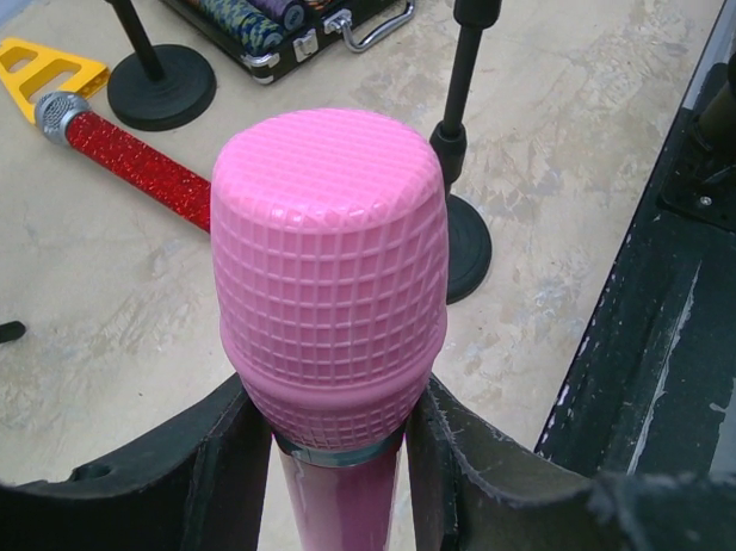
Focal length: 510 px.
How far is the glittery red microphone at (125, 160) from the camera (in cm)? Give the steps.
Real span ≈ 3.7 cm
Endpoints: (117, 175), (138, 139)
Span in the image = √((138 - 117)² + (175 - 139)²) = 42 px
Distance = focal length · real span / span in the image = 510 · 3.7 / 42 = 44.9 cm
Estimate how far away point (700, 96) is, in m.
0.514
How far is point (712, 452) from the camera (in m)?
0.367
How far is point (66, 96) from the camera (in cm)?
47.0
